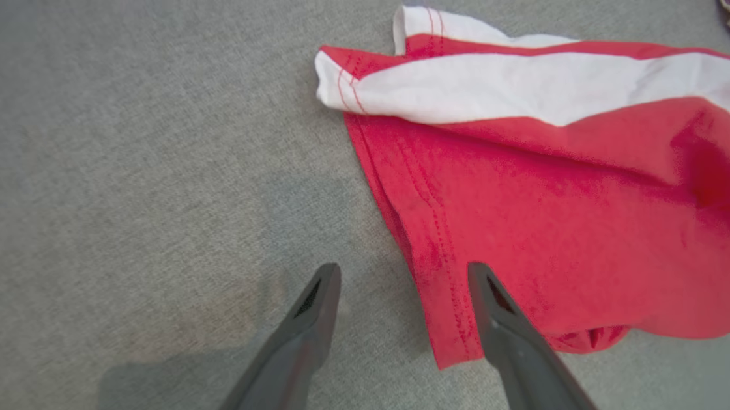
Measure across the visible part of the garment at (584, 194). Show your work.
Real size ≈ 18.1 cm
Endpoints: (568, 39), (600, 349)
Size in pixels = sqrt((600 - 568)^2 + (349 - 39)^2) = 312 px
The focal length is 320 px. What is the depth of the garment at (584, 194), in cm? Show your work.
Distance from the camera = focal length * real size / size in pixels = 320 * 18.1 / 312 = 18.6 cm
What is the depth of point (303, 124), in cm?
14.9
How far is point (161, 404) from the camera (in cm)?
12.4
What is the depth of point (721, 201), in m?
0.199
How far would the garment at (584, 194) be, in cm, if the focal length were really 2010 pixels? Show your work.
Distance from the camera = focal length * real size / size in pixels = 2010 * 18.1 / 312 = 116.6 cm
